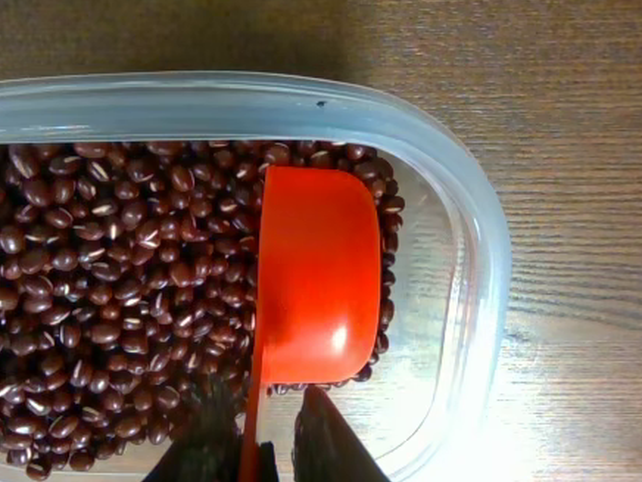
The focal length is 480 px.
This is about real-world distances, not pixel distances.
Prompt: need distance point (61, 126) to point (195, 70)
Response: 0.074 meters

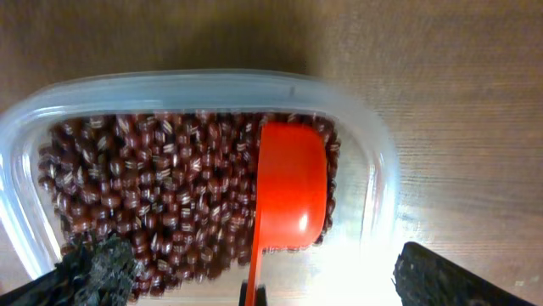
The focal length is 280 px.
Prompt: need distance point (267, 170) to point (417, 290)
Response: 0.063 meters

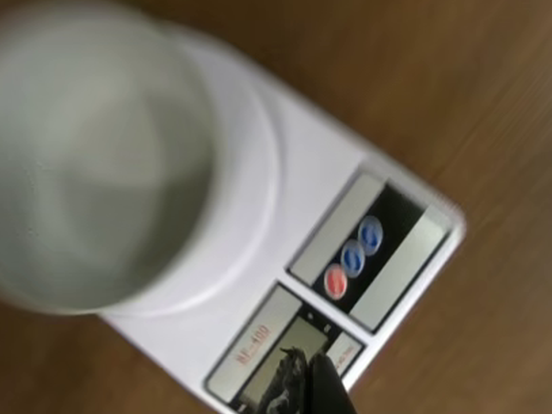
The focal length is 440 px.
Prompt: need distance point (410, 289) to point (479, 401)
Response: 0.071 meters

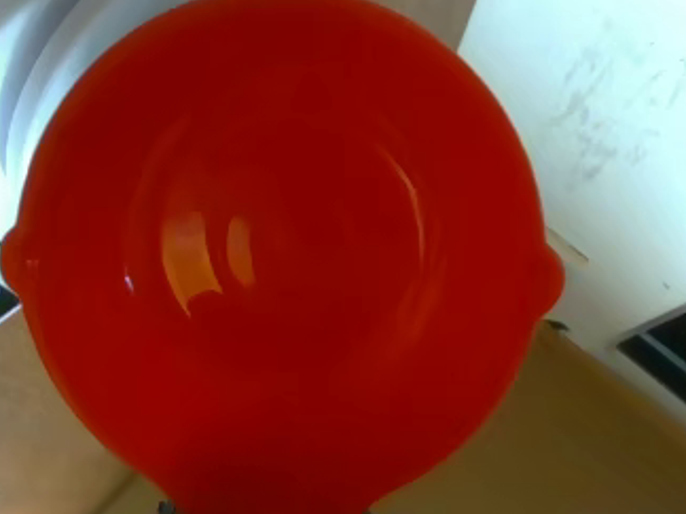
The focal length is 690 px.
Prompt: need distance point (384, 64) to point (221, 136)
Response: 0.022 meters

